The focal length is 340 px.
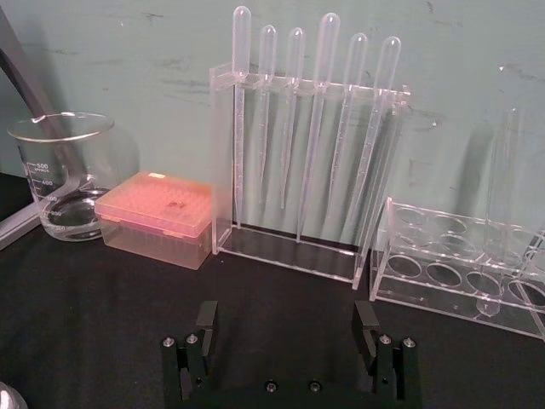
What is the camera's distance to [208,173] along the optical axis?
1.288ft

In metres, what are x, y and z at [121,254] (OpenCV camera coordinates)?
(-0.155, 0.052, 0.347)

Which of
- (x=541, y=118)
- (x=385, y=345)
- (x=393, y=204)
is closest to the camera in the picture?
(x=385, y=345)

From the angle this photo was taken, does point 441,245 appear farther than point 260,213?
No

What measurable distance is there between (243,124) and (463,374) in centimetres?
28.9

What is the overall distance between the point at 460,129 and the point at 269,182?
191 millimetres

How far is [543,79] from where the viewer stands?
264mm

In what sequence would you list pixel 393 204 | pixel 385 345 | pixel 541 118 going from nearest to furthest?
pixel 385 345, pixel 541 118, pixel 393 204

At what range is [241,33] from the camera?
0.966 ft

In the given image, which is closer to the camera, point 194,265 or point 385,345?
point 385,345

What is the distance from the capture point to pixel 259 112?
33.4 centimetres

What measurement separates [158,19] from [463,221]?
0.357 m

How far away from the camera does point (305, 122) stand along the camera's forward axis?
327mm

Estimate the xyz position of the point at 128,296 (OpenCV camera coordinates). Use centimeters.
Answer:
(-12.8, 8.2, 29.9)

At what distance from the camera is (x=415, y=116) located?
0.303 m

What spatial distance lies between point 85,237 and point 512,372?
0.409m

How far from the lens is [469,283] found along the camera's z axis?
0.302 m

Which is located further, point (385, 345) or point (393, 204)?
point (393, 204)

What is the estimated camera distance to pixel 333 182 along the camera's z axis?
0.349 meters

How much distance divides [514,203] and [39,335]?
0.431 metres

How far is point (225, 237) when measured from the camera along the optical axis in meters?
0.376

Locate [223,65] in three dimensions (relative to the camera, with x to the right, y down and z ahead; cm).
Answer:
(-4.5, -13.4, 32.1)

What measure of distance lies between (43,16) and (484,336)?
52.9 centimetres
